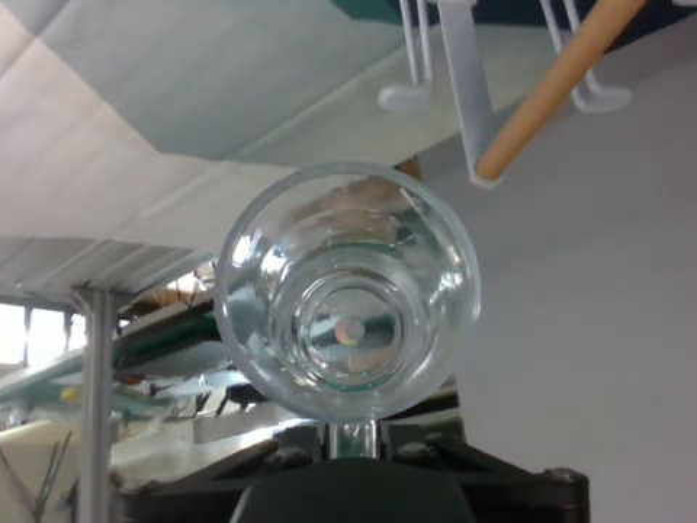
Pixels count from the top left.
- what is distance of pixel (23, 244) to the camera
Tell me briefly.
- Pixel (23, 244) sits about 804 mm away.
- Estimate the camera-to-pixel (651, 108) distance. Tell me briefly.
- The depth is 688 mm.
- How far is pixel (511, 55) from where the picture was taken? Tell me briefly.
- It's about 554 mm away.
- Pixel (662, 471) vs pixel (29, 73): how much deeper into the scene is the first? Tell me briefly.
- That's about 159 mm.
